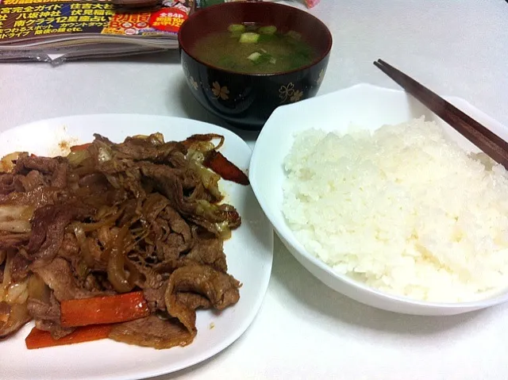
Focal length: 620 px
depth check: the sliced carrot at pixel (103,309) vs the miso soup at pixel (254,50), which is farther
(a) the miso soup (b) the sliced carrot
a

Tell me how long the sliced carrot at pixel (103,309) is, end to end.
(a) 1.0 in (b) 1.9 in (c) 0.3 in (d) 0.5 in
b

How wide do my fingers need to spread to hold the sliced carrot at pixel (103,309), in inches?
0.6 in.

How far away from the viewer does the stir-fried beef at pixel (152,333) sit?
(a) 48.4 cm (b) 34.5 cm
b

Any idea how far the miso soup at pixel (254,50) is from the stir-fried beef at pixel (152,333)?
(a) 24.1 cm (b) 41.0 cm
a

